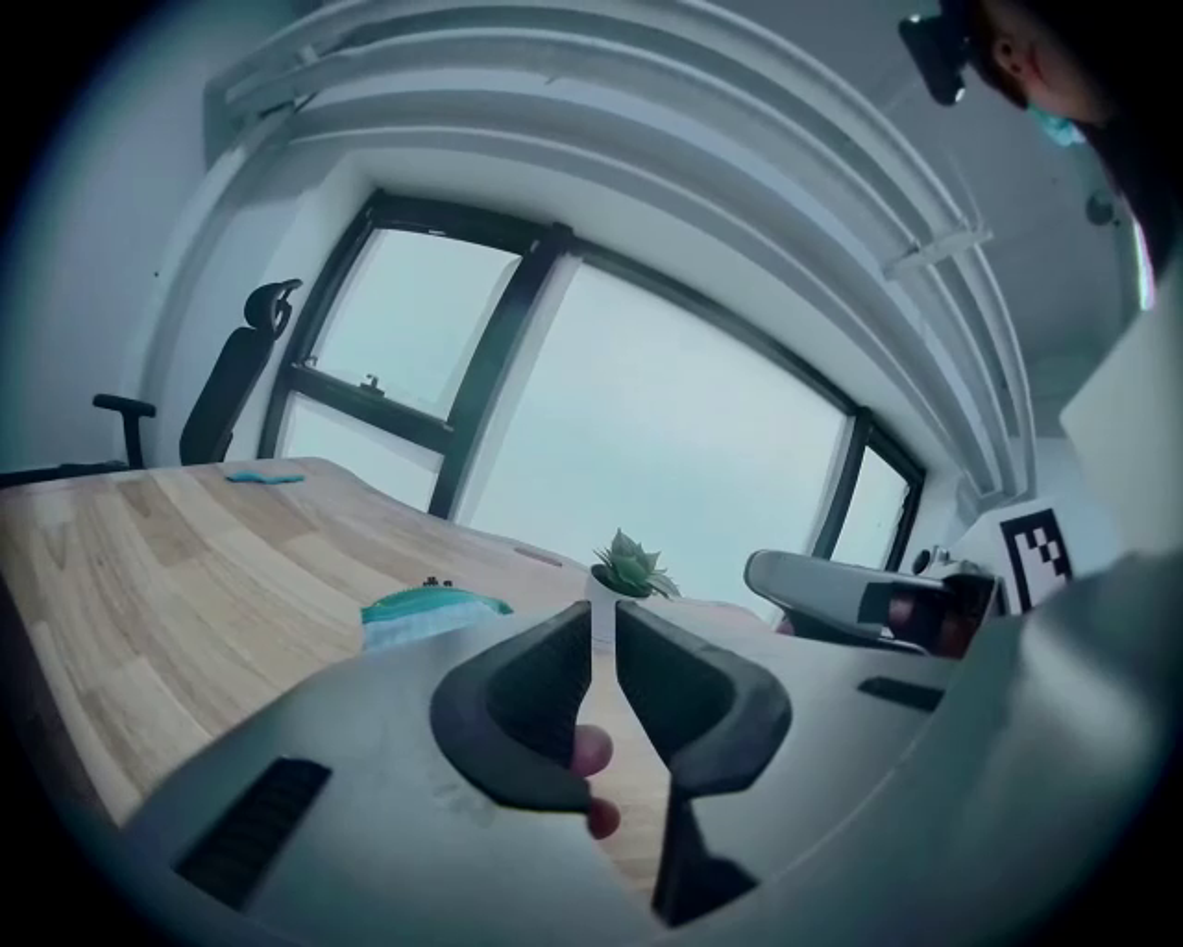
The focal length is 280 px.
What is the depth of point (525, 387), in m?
0.98
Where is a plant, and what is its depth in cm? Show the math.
Pixel: (631, 570)
Edge pixels: (599, 549), (673, 595)
Size in pixels = sqrt((673 - 599)^2 + (595 - 549)^2) = 87 px
Actual size: about 13.9 cm
Distance = focal length * actual size / size in pixels = 280 * 13.9 / 87 = 44.7 cm
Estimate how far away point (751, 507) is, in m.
1.13
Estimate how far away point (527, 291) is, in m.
0.86
